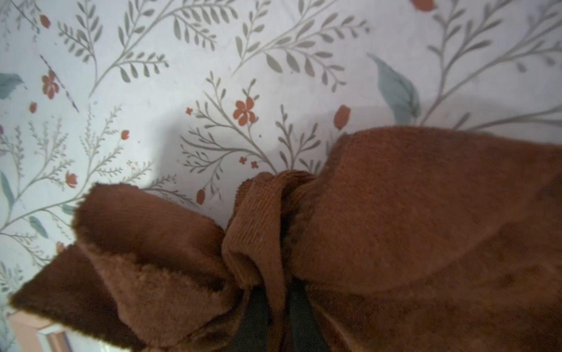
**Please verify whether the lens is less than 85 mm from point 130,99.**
no

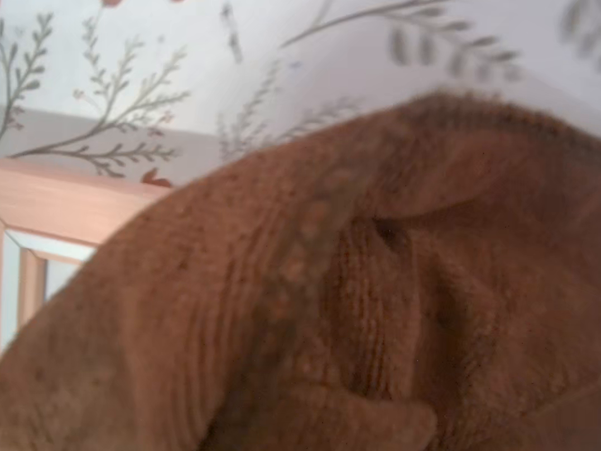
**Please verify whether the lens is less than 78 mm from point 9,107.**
no

